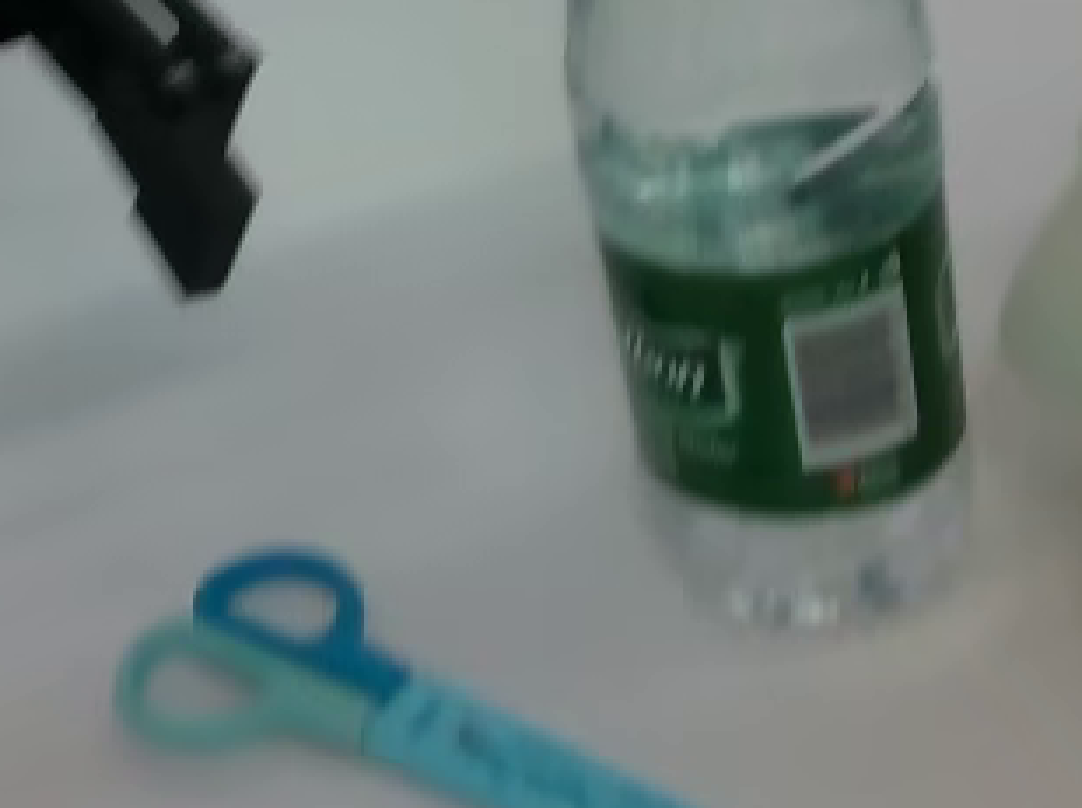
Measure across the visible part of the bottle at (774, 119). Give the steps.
Physical size ≈ 5.7 cm
Opposite edges: (578, 150), (935, 94)
Size in pixels = √((935 - 578)² + (150 - 94)²) = 361 px
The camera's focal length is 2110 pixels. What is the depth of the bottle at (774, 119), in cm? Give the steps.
Distance from the camera = focal length · physical size / size in pixels = 2110 · 5.7 / 361 = 33.3 cm
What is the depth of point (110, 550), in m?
0.439
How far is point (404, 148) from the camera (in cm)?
56.0
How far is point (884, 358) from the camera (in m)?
0.348
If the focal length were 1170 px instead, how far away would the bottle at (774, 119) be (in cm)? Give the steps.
Distance from the camera = focal length · physical size / size in pixels = 1170 · 5.7 / 361 = 18.5 cm
